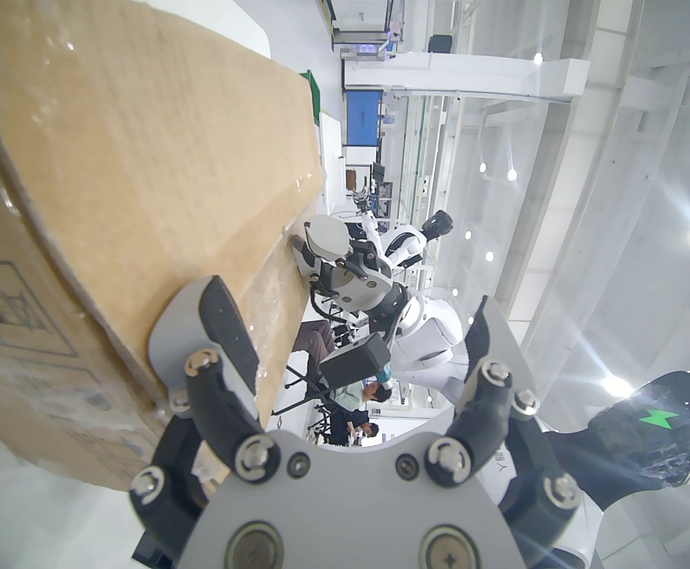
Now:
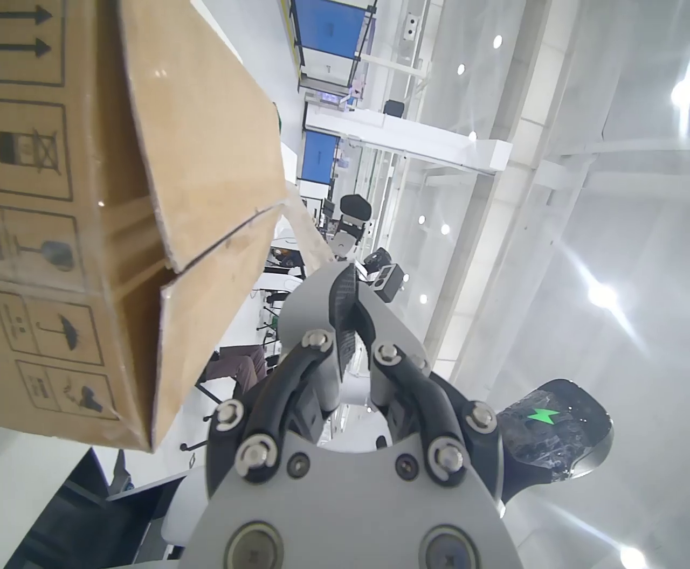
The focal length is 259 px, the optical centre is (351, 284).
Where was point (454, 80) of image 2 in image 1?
out of view
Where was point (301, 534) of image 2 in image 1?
on the gripper
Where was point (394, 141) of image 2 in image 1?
[444, 82]
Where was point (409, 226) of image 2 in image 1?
[468, 176]
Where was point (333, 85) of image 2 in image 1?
[369, 33]
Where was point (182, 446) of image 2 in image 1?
[272, 412]
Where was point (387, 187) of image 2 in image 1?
[441, 137]
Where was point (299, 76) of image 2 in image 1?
[332, 33]
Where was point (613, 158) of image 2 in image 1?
out of view
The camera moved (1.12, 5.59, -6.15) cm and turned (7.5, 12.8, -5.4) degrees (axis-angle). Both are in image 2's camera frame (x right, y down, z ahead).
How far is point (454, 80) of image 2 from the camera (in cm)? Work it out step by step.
Match in image 1: out of view, so can't triangulate
Depth by eye ≈ 543.1 cm
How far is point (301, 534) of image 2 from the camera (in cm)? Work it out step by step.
Match in image 1: it moves with the camera, so can't triangulate
Depth by eye ≈ 4.8 cm
